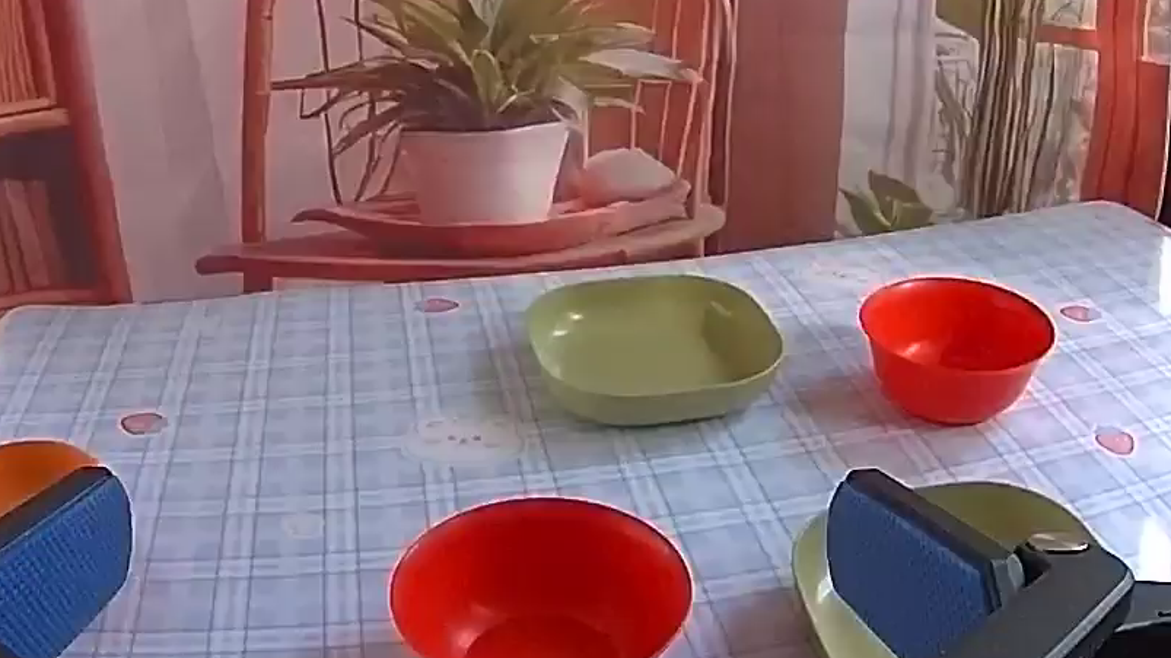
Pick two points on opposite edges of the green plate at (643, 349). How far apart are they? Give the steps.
True span ≈ 14.9 cm
Opposite edges: (537, 360), (780, 336)
Span in pixels = √((780 - 537)² + (360 - 336)²) = 244 px
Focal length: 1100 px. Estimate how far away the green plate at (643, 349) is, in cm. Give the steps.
Distance = focal length · true span / span in pixels = 1100 · 14.9 / 244 = 67.2 cm
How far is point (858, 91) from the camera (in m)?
0.965
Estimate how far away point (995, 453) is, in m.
0.549
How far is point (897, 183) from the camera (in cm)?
100.5
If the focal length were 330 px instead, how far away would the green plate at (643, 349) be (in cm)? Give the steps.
Distance = focal length · true span / span in pixels = 330 · 14.9 / 244 = 20.2 cm
